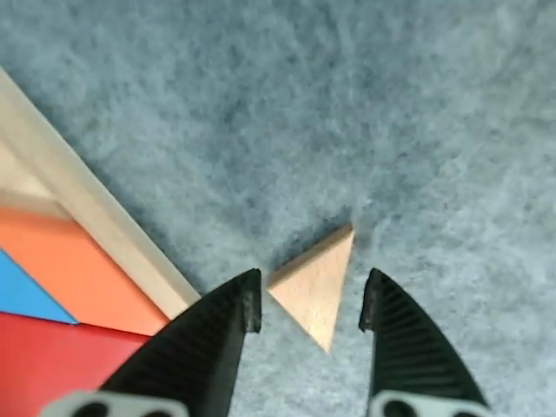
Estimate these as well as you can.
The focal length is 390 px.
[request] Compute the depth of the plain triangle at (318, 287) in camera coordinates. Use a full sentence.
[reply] The scene depth at the plain triangle at (318, 287) is 12.6 cm.
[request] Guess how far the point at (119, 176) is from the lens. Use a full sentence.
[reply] The range from the camera to the point at (119, 176) is 12.2 cm.
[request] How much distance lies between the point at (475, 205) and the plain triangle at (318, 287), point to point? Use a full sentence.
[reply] In the real scene, the point at (475, 205) and the plain triangle at (318, 287) are separated by 5.5 cm, point to point.
